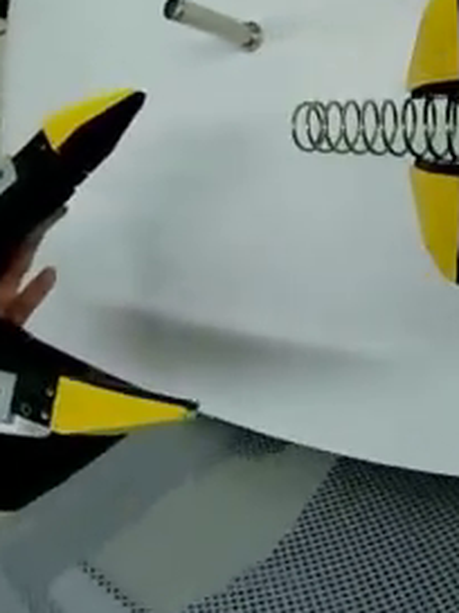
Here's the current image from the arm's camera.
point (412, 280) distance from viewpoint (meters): 0.193
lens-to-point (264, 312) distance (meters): 0.251
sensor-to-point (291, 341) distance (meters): 0.242
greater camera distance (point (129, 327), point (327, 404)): point (129, 327)
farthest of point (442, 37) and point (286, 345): point (286, 345)
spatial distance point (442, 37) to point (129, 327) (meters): 0.290
